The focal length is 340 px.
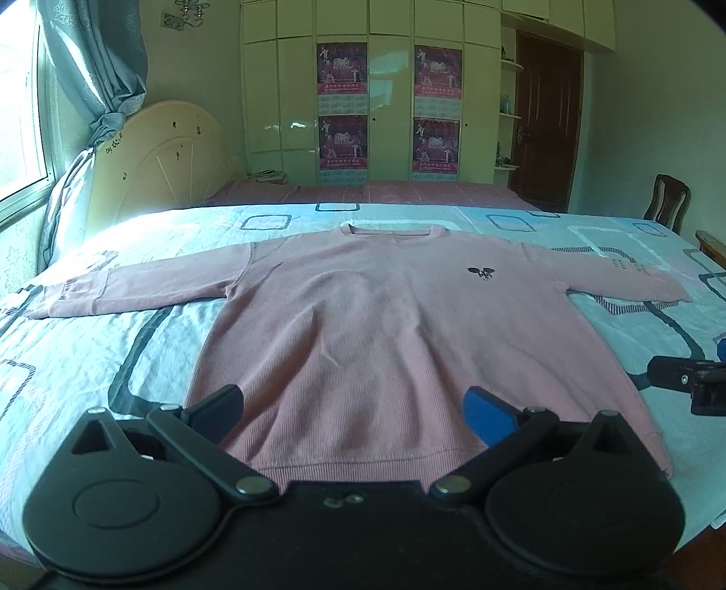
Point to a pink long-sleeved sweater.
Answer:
(363, 327)

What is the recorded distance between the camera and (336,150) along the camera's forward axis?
2557 mm

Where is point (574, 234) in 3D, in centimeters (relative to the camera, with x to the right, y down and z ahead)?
(54.7, -18.4, 70.3)

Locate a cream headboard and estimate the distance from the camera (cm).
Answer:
(159, 164), 124.3 cm

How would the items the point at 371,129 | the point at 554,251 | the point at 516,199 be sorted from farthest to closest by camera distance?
1. the point at 371,129
2. the point at 516,199
3. the point at 554,251

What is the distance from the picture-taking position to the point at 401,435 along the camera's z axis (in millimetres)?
262

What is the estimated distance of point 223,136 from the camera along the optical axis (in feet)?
6.321

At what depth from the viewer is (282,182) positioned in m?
2.493

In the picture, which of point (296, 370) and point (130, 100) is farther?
point (130, 100)

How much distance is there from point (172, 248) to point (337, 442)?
0.547 metres

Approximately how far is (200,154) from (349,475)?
1940 mm

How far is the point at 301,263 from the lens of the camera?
53.8 cm

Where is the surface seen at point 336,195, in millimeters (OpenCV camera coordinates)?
(-118, -695, 2015)

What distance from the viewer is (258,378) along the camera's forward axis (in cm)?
30.5

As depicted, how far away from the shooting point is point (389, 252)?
22.89 inches

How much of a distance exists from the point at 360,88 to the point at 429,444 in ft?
8.962

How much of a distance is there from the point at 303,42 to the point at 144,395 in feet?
9.117

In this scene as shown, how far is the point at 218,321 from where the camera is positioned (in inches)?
15.32

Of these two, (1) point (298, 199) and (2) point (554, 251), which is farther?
(1) point (298, 199)
